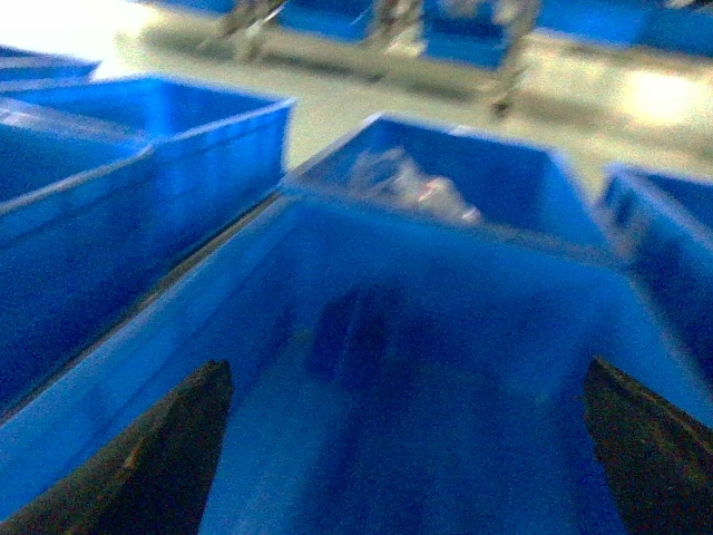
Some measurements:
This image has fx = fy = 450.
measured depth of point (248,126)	71 centimetres
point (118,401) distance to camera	22 centimetres
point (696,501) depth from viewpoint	7 centimetres
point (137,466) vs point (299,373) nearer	Point (137,466)
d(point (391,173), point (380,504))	46 centimetres
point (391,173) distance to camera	67 centimetres
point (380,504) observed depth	34 centimetres
